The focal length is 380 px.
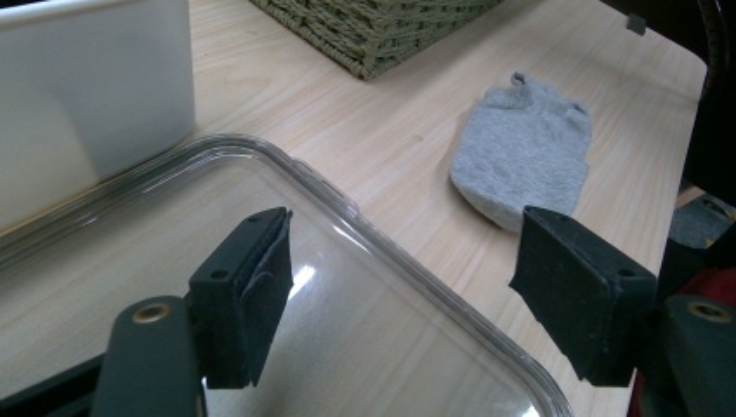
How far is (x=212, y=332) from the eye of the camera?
0.220ft

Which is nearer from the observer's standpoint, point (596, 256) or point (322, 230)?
point (596, 256)

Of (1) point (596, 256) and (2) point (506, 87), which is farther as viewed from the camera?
(2) point (506, 87)

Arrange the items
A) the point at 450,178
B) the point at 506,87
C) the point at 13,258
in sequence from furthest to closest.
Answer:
the point at 506,87, the point at 450,178, the point at 13,258

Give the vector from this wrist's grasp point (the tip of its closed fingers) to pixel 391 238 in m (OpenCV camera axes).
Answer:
(0.001, 0.007, 0.063)

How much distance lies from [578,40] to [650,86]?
7.6 cm

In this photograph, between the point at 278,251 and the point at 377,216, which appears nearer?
the point at 278,251

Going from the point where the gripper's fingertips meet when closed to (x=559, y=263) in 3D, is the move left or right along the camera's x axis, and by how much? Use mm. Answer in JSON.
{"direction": "right", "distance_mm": 33}

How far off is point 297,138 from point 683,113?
33.9 cm

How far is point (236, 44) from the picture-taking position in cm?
23.0

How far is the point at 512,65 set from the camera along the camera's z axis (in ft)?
0.981

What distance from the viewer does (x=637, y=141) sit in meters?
0.281

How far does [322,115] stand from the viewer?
0.696ft

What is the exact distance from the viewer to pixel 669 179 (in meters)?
0.262

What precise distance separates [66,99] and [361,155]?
12.5 centimetres

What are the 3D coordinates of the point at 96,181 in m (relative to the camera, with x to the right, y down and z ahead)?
(-0.109, -0.011, 0.149)

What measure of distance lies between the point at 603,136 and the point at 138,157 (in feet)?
0.963

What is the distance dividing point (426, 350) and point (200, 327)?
0.102 meters

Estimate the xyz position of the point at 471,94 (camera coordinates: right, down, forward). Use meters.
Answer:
(0.071, -0.079, 0.260)

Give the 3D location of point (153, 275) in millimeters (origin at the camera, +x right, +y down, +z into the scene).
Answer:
(-79, 25, 138)

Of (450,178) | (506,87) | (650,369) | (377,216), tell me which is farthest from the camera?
(506,87)

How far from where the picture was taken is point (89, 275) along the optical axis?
13.3cm

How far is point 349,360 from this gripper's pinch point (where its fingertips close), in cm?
5.7

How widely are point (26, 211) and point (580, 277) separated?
0.175 metres

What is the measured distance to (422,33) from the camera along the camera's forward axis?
0.260 m

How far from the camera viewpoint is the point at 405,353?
145 millimetres

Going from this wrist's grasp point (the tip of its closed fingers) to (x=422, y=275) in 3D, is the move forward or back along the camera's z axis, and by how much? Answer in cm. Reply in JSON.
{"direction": "forward", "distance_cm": 5.2}
